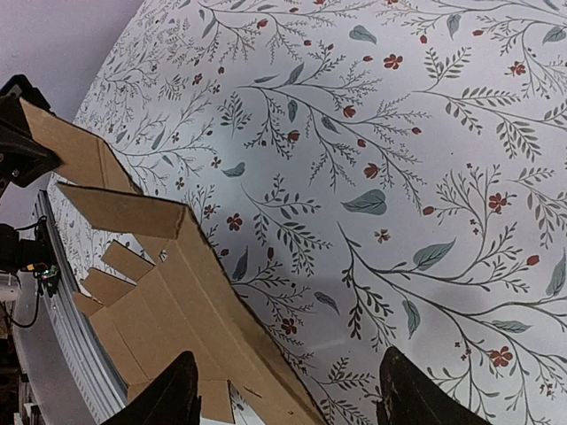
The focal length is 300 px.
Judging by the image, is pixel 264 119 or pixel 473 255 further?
pixel 264 119

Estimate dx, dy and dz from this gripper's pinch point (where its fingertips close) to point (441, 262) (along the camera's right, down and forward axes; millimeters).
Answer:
(106, -17, 92)

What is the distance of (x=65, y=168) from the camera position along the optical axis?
0.17 m

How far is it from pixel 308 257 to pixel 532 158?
0.19 metres

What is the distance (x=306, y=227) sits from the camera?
23.9 cm

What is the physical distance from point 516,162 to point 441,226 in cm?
7.4

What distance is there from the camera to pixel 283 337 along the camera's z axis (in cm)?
23.2

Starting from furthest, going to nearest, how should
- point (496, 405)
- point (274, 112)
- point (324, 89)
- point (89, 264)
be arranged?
1. point (89, 264)
2. point (274, 112)
3. point (324, 89)
4. point (496, 405)

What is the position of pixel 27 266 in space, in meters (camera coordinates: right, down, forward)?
(-0.501, 0.108, 0.434)

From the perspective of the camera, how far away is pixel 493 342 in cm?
15.7

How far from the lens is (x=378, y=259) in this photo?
0.21m

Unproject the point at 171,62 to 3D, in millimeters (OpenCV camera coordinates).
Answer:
(-166, -217, 385)

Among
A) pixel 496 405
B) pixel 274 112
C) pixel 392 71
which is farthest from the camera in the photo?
pixel 274 112

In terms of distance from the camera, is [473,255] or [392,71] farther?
[392,71]

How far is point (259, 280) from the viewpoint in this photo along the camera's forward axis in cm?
25.2

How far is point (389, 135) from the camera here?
8.59 inches

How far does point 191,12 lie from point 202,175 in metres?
0.30

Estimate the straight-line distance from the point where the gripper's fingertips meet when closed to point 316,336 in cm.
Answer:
13.5

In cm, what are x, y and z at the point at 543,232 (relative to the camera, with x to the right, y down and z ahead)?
(17.5, 1.5, 15.2)

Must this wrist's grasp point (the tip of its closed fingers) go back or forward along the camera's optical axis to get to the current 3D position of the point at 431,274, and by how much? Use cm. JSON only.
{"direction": "forward", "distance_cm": 9.4}

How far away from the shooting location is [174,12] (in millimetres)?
424

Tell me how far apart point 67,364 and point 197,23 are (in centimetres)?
63.5

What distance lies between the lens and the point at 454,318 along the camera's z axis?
6.84 inches

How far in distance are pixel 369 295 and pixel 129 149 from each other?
372 millimetres

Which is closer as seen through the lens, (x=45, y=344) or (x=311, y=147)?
(x=311, y=147)

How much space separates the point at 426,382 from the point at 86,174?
0.21 m

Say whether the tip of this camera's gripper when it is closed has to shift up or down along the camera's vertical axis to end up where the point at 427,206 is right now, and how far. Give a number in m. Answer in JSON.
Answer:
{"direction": "up", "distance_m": 0.056}
